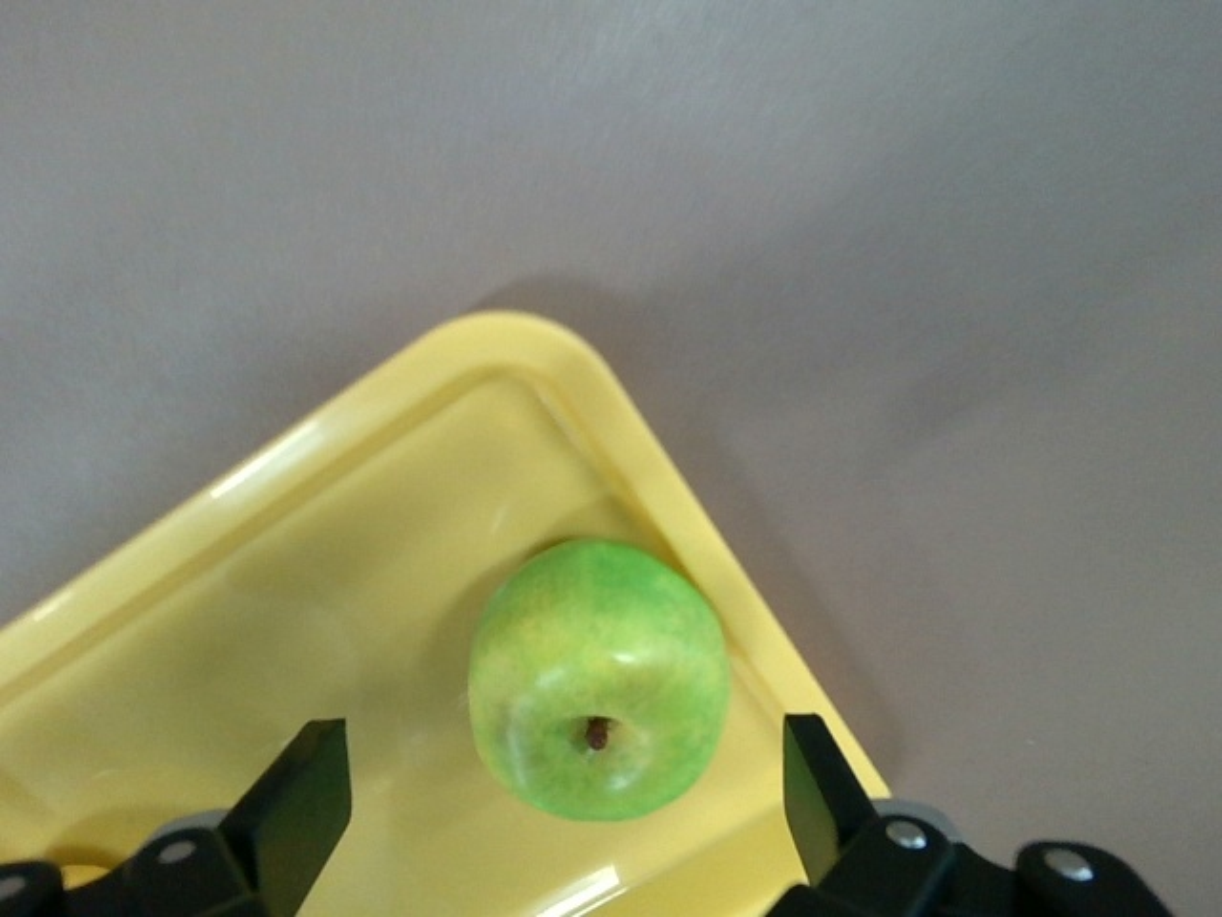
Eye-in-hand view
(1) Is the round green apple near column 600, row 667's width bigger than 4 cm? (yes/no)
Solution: Yes
